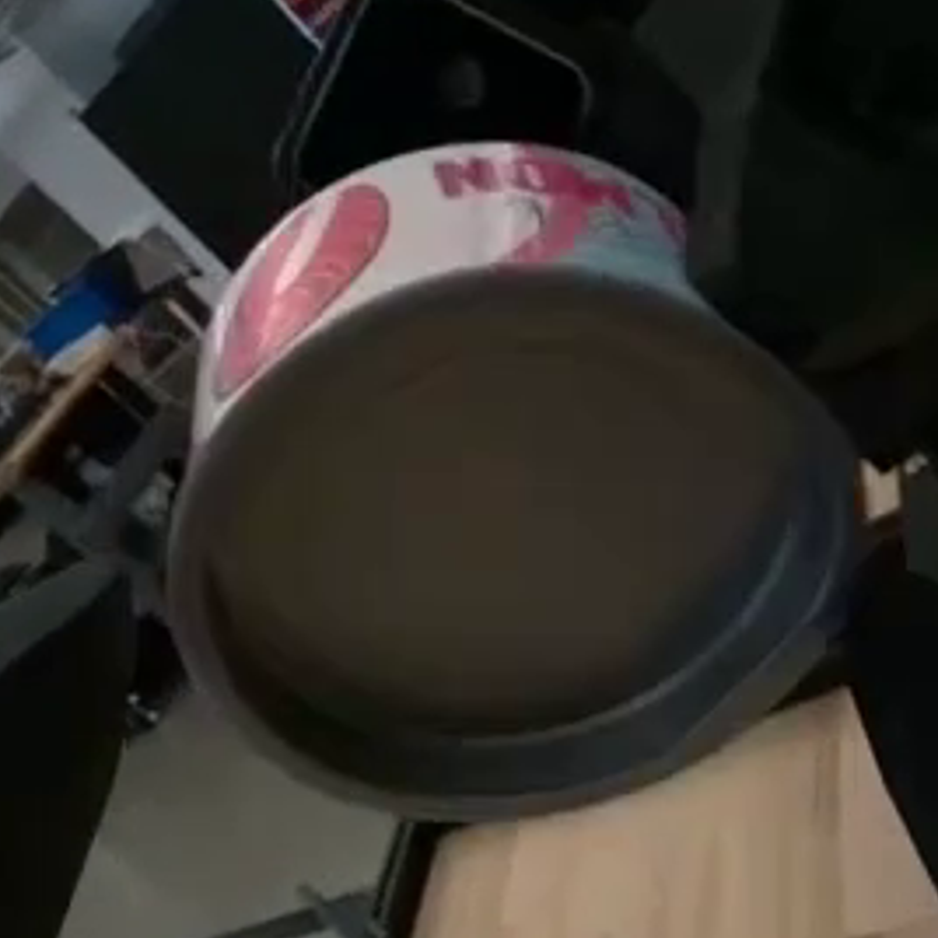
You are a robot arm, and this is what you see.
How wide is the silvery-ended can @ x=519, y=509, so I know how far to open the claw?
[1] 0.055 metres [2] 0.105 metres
1
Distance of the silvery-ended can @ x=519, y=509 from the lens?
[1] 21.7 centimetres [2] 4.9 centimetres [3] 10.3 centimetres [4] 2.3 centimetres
3
